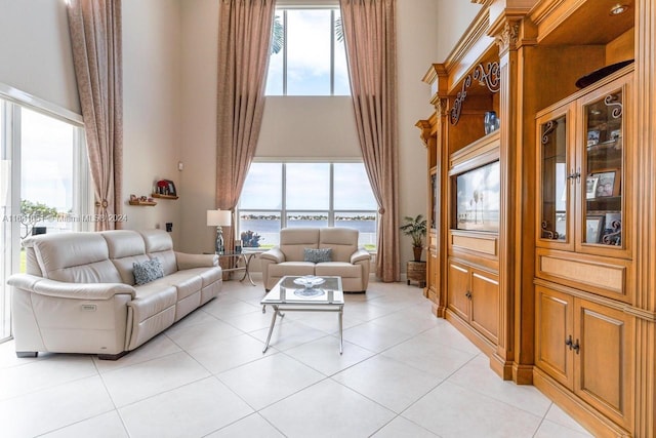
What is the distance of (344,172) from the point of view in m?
5.74

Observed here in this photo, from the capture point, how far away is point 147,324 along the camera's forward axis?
104 inches

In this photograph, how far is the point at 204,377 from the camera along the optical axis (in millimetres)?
2184

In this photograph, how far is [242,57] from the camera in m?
5.48

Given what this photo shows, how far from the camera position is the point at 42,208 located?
3166 mm

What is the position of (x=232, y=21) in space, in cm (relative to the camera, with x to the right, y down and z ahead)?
(-178, -367, 548)

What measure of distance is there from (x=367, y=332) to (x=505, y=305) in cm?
136

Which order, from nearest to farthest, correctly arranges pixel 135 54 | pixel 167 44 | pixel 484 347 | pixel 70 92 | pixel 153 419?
1. pixel 153 419
2. pixel 484 347
3. pixel 70 92
4. pixel 135 54
5. pixel 167 44

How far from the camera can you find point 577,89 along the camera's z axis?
212 centimetres

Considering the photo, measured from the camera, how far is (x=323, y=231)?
5.39 metres

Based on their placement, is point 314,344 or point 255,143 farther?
point 255,143

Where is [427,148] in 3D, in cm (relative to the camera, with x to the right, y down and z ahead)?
(148, -105, 437)

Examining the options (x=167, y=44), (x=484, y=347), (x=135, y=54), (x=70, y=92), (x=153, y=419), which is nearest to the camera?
(x=153, y=419)

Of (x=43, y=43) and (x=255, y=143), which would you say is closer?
(x=43, y=43)

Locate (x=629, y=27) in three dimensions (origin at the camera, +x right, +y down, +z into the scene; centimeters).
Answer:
(196, -124, 192)

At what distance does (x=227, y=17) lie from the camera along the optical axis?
5.47m

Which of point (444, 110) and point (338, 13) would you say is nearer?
point (444, 110)

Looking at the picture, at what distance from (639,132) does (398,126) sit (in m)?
4.31

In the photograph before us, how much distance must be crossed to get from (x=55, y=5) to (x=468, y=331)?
5497 mm

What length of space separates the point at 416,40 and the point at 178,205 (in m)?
5.44

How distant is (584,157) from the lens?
178 cm

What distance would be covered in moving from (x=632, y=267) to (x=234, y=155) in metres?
5.38

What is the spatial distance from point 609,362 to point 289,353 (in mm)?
2138
